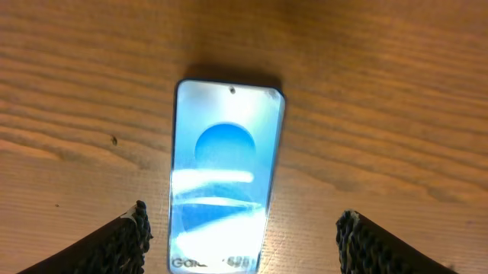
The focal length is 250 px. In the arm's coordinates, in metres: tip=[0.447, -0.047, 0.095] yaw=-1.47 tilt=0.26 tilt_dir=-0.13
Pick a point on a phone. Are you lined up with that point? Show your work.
Phone: at (227, 113)
Going straight down, the gripper lands at: (237, 158)
Gap right in the image: about -0.008 m
Gap up in the image: about 0.034 m
Image right, in the arm's axes = (cos(yaw), sin(yaw)) = (cos(-1.47), sin(-1.47)) = (0.101, -0.995)
Image up, in the arm's axes = (-sin(yaw), cos(yaw)) = (0.995, 0.101)
Move = gap right * image right + gap up * image up = -0.008 * (0.101, -0.995) + 0.034 * (0.995, 0.101) = (0.033, 0.011) m
Goal = tip + move = (0.447, -0.047) + (0.033, 0.011) = (0.480, -0.036) m
Length of the move = sqrt(0.033^2 + 0.011^2) = 0.035 m
Lined up (within 0.02 m)? 0.035 >= 0.02, so no
